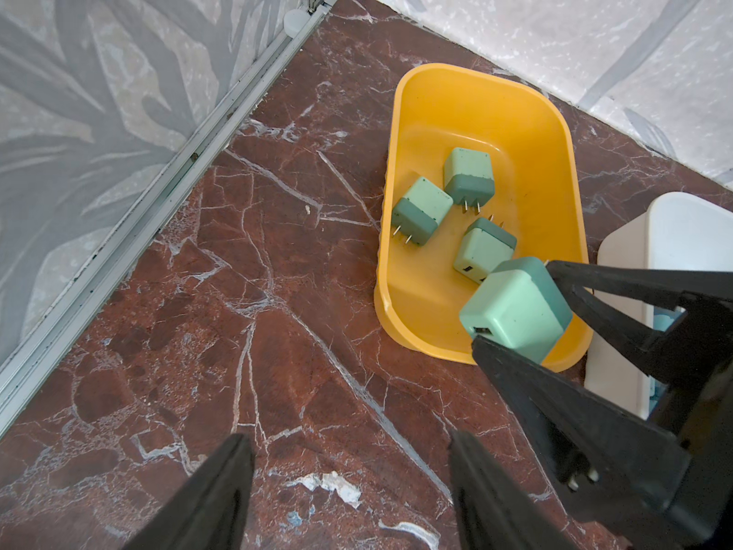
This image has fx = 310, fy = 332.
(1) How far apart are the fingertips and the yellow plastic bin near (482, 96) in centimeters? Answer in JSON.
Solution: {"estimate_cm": 31.7}
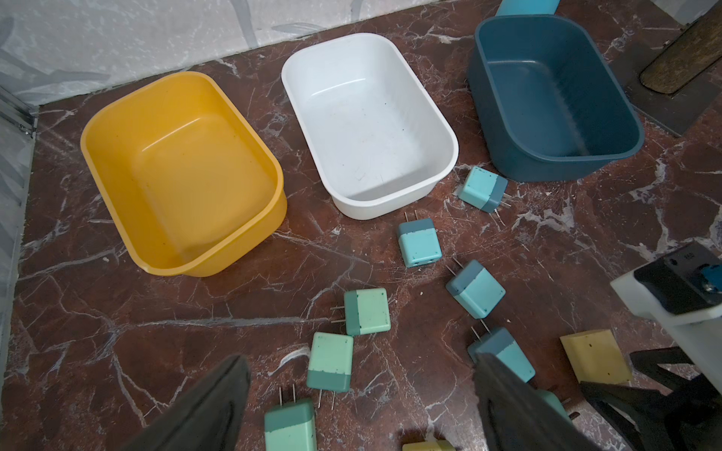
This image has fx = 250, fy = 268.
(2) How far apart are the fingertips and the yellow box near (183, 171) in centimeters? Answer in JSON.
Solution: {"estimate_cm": 36.8}
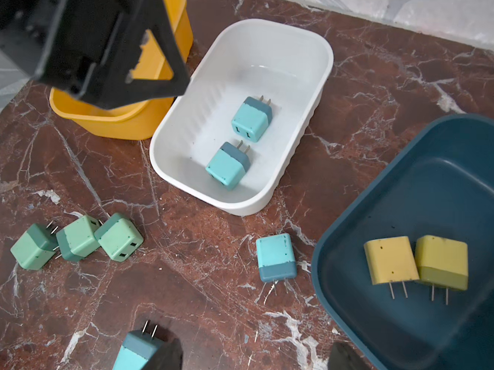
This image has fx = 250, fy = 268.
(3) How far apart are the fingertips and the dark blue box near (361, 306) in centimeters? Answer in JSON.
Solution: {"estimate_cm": 21.8}
